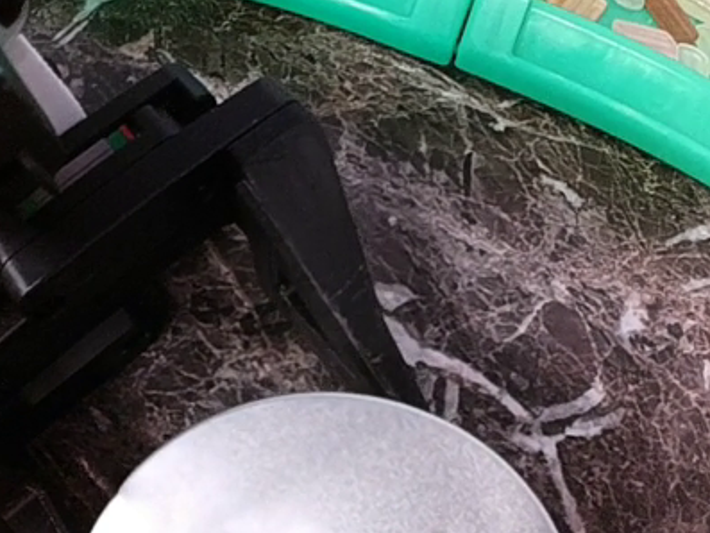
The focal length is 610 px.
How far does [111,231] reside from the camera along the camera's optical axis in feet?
0.363

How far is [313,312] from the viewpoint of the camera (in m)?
0.122

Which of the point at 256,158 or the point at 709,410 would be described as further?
the point at 709,410

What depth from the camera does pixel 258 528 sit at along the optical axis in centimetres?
8.7

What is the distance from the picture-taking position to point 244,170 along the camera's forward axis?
117mm

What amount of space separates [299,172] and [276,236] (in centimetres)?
1.4

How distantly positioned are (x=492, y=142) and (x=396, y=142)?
0.033 m

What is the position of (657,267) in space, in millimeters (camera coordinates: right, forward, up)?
(98, 182, 0)

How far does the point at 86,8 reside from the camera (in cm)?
22.8

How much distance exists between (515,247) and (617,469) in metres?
0.073

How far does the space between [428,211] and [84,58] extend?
5.76 inches

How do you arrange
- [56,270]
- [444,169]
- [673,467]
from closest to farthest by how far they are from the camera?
[56,270], [673,467], [444,169]

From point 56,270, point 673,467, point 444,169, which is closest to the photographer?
point 56,270

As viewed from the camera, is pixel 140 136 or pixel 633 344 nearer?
pixel 140 136

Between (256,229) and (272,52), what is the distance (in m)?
0.115

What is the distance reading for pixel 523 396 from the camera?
0.165 m

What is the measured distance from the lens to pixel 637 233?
0.187 meters

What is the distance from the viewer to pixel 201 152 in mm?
115

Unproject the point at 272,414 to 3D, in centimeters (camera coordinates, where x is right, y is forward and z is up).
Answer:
(-1.3, 9.5, -2.3)

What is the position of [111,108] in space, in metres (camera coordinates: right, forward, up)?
(-0.050, 0.118, 0.033)

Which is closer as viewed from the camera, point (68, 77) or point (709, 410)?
point (709, 410)

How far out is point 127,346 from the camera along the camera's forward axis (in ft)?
0.519

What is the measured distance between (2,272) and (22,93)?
0.053 metres
